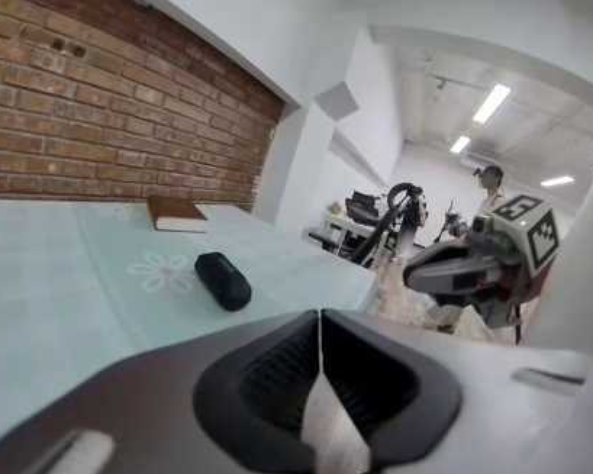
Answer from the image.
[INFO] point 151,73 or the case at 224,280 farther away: point 151,73
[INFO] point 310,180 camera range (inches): 58.1
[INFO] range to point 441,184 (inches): 178.8
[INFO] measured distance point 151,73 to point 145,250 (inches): 24.1
